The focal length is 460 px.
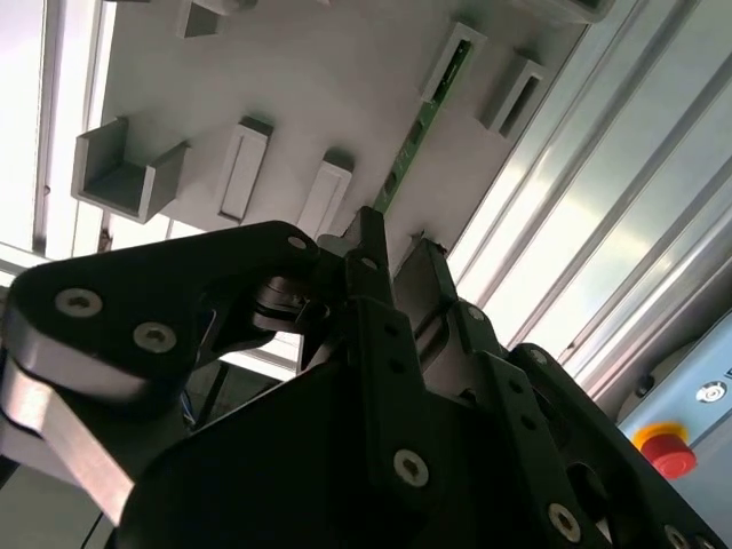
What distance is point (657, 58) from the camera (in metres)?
0.224

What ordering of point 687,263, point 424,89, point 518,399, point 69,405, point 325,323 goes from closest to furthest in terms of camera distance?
1. point 69,405
2. point 518,399
3. point 325,323
4. point 424,89
5. point 687,263

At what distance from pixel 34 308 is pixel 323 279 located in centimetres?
6.4

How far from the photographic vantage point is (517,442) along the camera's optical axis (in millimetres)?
79

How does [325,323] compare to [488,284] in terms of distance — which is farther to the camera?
[488,284]

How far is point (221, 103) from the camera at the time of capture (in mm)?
235

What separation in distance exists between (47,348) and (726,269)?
348mm

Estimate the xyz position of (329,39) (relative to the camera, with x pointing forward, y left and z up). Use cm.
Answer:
(21.8, 1.7, 11.2)

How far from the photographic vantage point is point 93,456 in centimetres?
6.5

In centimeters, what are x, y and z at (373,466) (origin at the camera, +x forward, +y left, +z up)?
(6.3, -0.1, -2.7)

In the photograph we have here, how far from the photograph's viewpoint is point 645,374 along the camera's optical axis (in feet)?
1.061

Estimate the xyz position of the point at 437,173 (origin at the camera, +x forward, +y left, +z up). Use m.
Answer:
(0.250, -0.040, 0.054)

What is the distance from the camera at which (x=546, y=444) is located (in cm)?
8.2

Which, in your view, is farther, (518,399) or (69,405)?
(518,399)

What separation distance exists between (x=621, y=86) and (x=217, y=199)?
22.2 centimetres

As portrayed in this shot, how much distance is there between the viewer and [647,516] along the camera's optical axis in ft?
0.268

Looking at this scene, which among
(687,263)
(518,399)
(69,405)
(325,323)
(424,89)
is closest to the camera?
(69,405)

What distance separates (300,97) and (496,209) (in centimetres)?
12.8

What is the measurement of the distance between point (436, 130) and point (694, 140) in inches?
5.58

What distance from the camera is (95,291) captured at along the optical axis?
0.241 ft

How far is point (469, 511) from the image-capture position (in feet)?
0.231

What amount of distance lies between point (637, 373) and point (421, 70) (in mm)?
264
